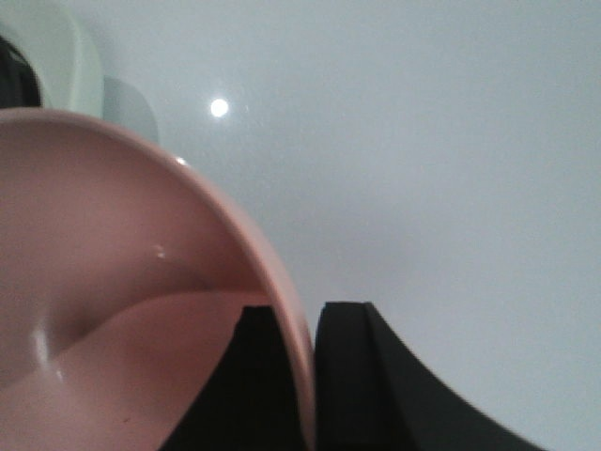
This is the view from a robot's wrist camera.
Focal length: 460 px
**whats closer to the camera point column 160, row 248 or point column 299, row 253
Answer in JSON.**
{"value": "point column 160, row 248"}

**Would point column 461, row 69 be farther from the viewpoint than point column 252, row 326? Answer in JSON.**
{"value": true}

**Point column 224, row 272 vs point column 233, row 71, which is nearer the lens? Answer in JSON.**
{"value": "point column 224, row 272"}

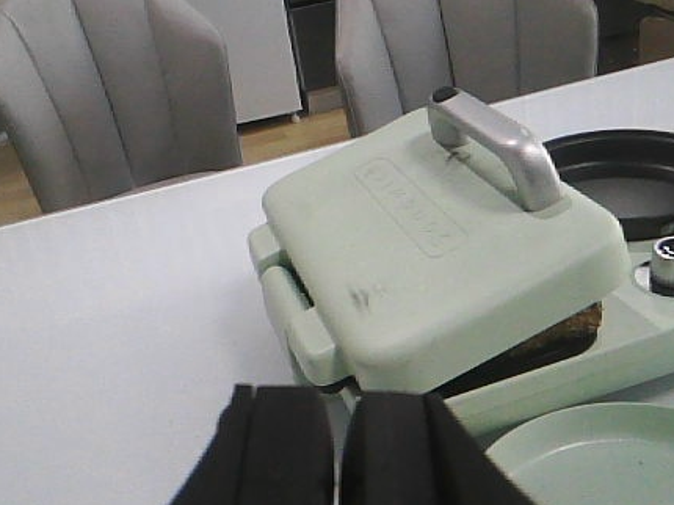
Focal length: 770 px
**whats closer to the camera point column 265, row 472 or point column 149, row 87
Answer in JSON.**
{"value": "point column 265, row 472"}

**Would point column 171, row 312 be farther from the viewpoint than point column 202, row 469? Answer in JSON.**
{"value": true}

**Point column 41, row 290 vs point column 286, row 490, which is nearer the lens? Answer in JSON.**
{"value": "point column 286, row 490"}

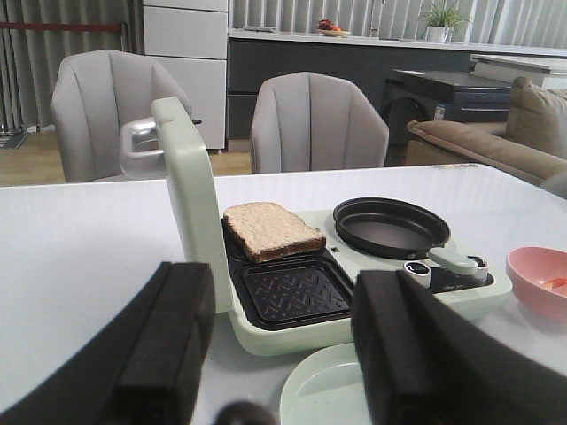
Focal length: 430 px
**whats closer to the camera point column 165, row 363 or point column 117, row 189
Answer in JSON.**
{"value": "point column 165, row 363"}

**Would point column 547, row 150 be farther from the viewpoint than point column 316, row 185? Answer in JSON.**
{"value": true}

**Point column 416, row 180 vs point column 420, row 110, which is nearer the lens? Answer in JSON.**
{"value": "point column 416, row 180"}

